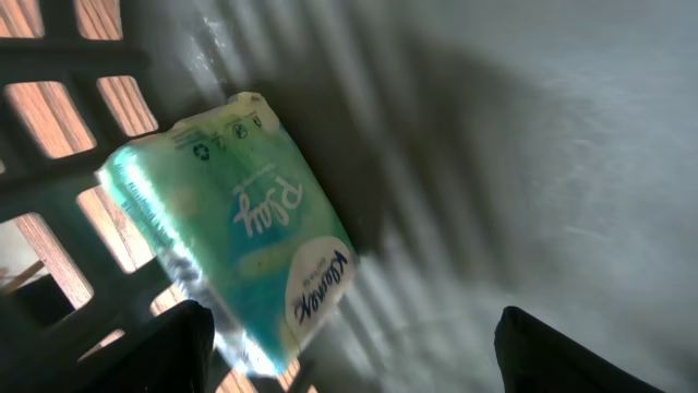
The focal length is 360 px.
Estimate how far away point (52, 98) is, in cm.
9.1
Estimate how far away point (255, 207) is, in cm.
10.0
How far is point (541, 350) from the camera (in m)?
0.07
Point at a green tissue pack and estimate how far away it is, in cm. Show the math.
Location: (236, 240)
Edges: (172, 127), (318, 331)
Apparent size = sqrt((318 - 172)**2 + (331 - 127)**2) = 251 px
Real size ~ 7.2 cm
Distance = focal length * real size / apparent size = 360 * 7.2 / 251 = 10.3 cm
